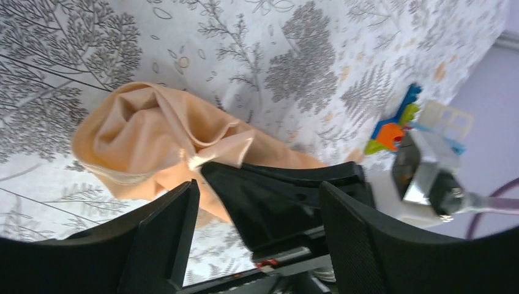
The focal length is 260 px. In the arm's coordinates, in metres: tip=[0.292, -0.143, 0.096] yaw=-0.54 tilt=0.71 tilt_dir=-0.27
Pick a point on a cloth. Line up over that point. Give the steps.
Cloth: pixel (305, 65)
Where the gripper would land: (204, 135)
Offset right in the picture: about 0.128 m
Offset up in the picture: about 0.009 m
Picture right, in the arm's axes = (cos(yaw), sin(yaw)) = (cos(-0.54), sin(-0.54)) = (0.858, -0.514)
Picture up, in the arm's axes = (-sin(yaw), cos(yaw)) = (0.514, 0.858)
Move = offset right * picture right + offset up * picture up = 0.128 * (0.858, -0.514) + 0.009 * (0.514, 0.858) = (0.114, -0.058) m
Target = tip + move = (0.292, -0.143) + (0.114, -0.058) = (0.406, -0.201) m
Distance to move = sqrt(0.114^2 + (-0.058)^2) = 0.128 m
Lined up to begin with (within 0.02 m)? 0.128 >= 0.02, so no
